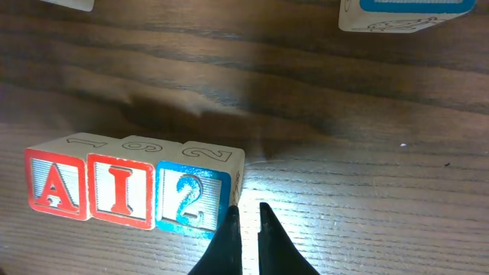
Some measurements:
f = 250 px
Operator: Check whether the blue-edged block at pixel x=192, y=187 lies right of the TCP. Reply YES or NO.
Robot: NO.
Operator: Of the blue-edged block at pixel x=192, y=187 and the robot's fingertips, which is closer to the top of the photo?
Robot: The blue-edged block at pixel x=192, y=187.
